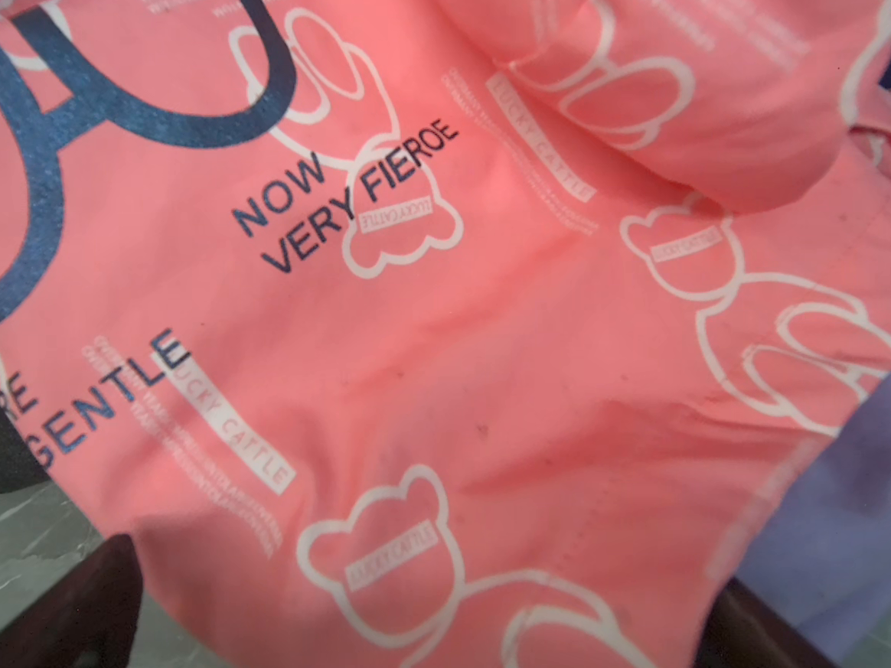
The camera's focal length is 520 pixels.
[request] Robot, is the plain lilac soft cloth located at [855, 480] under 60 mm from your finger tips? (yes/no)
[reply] no
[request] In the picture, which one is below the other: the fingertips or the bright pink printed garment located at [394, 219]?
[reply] the fingertips
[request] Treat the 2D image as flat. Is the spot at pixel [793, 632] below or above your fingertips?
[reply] below
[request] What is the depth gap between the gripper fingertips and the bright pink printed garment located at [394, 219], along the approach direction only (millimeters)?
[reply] 52 mm
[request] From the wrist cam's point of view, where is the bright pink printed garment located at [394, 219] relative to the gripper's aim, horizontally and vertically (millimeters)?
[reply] 1 mm right and 42 mm up
